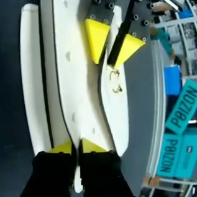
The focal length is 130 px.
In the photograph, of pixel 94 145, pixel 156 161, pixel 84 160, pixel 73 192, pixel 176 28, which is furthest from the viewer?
pixel 176 28

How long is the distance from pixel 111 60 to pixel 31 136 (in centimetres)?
11.4

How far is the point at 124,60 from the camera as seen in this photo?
120mm

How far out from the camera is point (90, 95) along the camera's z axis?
5.02 inches

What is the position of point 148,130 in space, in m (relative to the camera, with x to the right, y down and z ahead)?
(0.185, 0.116, 0.453)

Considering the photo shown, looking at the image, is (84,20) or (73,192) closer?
(84,20)

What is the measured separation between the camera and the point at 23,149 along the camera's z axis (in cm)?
11.5

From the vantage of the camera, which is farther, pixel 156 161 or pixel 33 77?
pixel 156 161

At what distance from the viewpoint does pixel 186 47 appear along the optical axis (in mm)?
2041

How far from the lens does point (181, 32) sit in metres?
2.052

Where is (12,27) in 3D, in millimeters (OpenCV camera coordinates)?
(-86, -73, 100)

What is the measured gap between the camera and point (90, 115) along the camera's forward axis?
129mm

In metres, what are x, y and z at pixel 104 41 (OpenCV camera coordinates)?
(0.007, -0.051, 0.110)

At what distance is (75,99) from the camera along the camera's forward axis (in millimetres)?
108

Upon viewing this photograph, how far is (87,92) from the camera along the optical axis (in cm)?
12.4

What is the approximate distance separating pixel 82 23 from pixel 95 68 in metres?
0.047

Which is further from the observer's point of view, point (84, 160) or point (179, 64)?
point (179, 64)

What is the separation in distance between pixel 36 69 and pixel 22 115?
0.049 m

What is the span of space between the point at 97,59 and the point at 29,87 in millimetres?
72

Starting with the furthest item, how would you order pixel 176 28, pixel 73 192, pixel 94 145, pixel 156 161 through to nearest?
1. pixel 176 28
2. pixel 156 161
3. pixel 73 192
4. pixel 94 145

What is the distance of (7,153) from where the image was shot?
0.328ft

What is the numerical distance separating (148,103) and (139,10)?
0.375 meters

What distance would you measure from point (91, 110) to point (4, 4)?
0.150 metres
